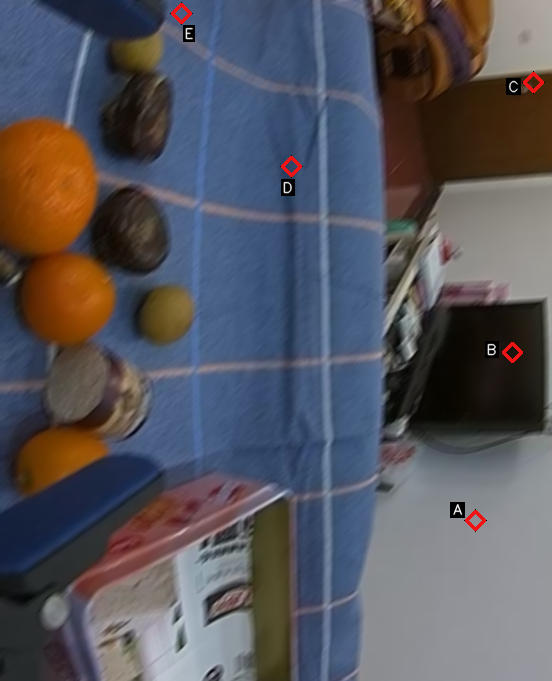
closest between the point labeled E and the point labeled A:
the point labeled E
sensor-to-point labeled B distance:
1.70 metres
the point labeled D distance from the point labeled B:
1.65 metres
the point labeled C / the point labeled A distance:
3.63 metres
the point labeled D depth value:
0.31 metres
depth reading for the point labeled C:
3.32 metres
